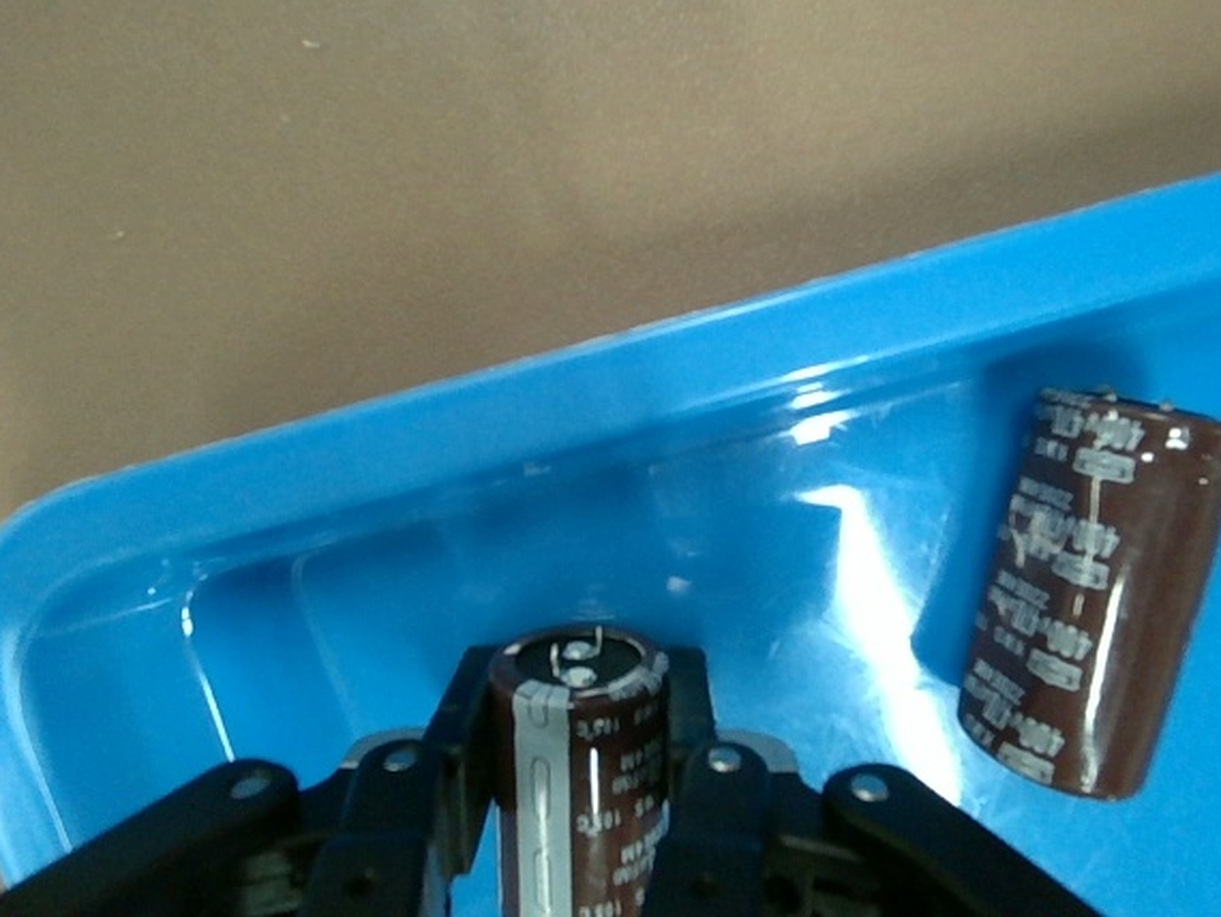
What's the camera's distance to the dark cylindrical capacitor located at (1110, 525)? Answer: 12.3 centimeters
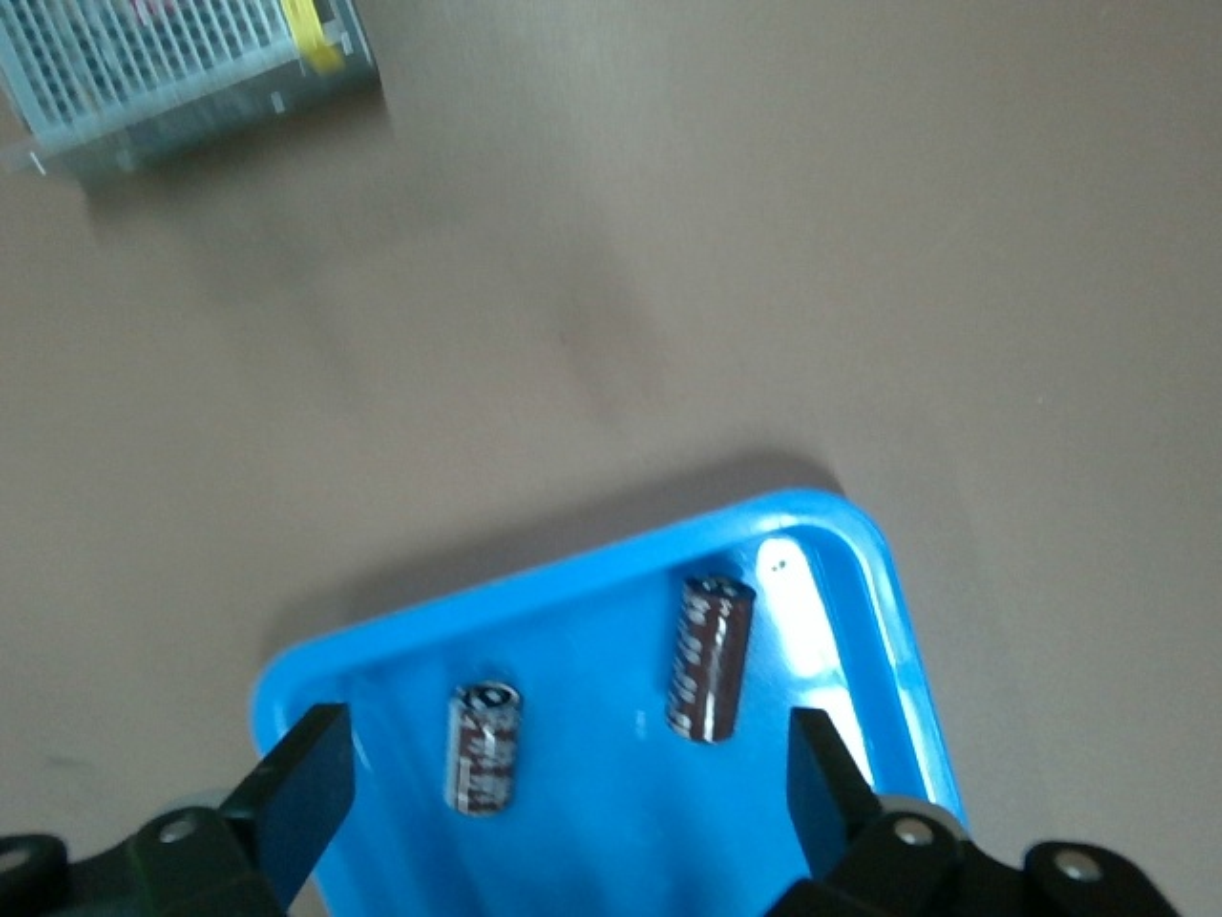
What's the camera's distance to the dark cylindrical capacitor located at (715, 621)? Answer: 28.4 centimeters
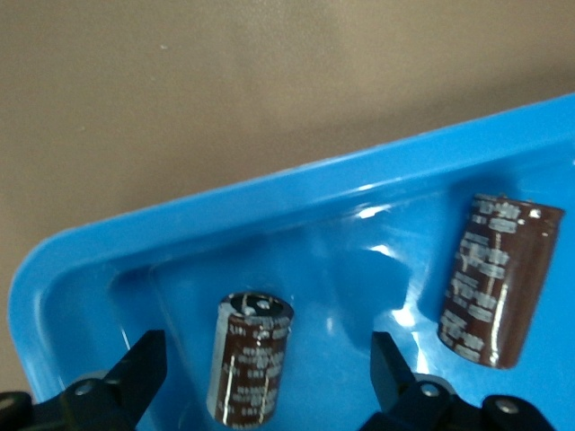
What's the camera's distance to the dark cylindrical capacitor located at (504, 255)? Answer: 12.0 centimeters
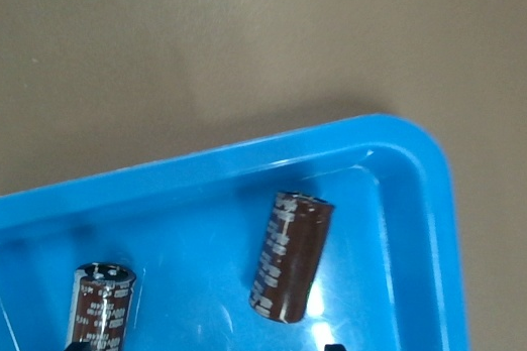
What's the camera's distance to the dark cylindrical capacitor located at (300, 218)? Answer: 18.1 centimeters
